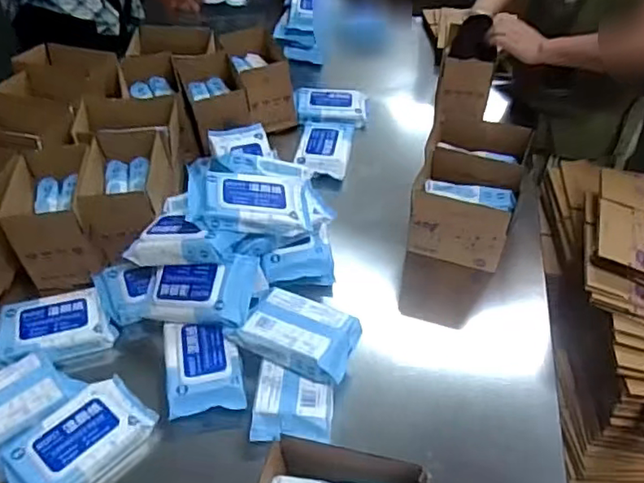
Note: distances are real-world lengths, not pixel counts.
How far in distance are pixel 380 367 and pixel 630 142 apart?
898 mm

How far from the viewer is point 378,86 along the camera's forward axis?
220.1 centimetres

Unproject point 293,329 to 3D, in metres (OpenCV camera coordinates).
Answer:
(-0.040, 0.123, 0.802)

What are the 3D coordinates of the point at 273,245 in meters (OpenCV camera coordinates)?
(-0.076, 0.007, 0.911)

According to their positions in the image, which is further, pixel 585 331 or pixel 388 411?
pixel 585 331

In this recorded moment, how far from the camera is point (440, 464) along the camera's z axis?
734 mm

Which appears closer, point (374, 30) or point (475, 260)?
point (475, 260)

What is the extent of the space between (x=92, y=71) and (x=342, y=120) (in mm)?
524

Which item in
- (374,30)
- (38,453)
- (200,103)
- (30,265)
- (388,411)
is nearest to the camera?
(38,453)

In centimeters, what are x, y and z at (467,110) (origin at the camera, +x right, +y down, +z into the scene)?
(33.3, -29.8, 133.0)

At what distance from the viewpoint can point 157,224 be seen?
891 millimetres

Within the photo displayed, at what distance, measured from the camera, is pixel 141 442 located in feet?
2.48

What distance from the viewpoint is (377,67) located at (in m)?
2.16

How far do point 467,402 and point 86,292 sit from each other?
0.60 meters

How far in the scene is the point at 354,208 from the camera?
1.11 meters

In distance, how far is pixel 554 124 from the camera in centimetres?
135.1

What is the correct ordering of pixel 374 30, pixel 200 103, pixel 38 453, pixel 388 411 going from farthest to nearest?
pixel 374 30, pixel 200 103, pixel 388 411, pixel 38 453

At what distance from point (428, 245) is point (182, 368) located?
44.6cm

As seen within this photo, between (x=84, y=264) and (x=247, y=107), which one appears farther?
(x=247, y=107)

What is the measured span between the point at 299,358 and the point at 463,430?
243 mm

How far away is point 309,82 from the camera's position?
1.62 m

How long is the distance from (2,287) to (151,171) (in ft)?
0.97

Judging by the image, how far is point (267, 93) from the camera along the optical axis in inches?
48.92
